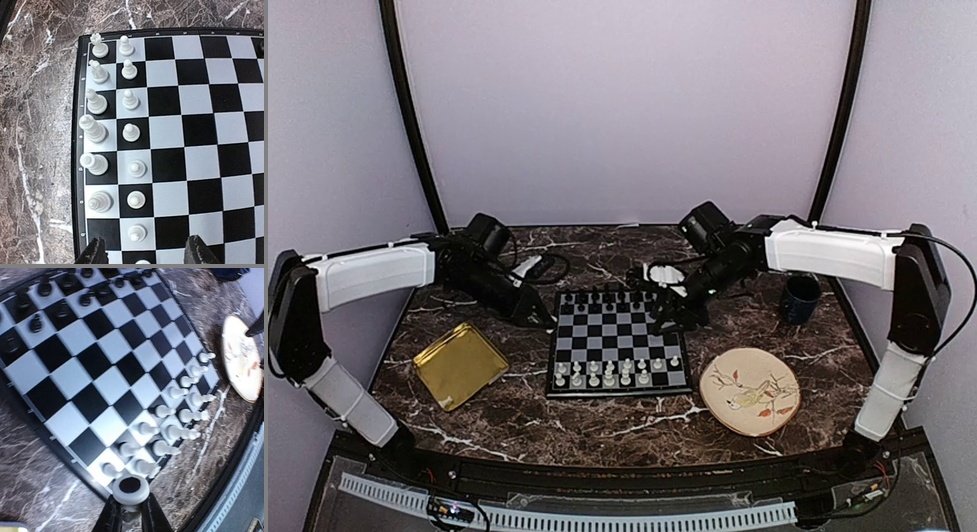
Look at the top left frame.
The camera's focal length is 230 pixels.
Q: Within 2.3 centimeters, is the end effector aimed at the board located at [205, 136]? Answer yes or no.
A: No.
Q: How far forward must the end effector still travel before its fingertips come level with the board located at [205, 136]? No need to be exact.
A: Ignoring sideways offset, the board located at [205, 136] is ahead of the fingertips along the gripper's axis by 13 centimeters.
